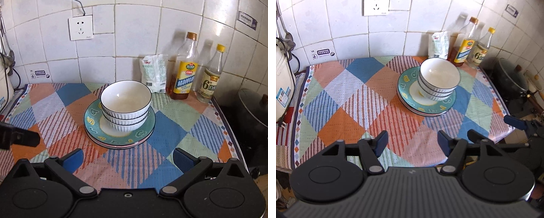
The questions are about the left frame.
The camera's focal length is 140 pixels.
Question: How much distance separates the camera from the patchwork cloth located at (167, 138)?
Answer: 40.5 cm

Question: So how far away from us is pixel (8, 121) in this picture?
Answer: 40.0 cm

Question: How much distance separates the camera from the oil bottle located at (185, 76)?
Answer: 47.2 cm

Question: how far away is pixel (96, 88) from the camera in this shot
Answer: 56.1 cm

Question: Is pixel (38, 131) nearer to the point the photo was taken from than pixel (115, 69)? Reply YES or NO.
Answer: YES

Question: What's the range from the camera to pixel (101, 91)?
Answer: 54.6 cm

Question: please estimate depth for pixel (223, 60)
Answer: 48.2 cm

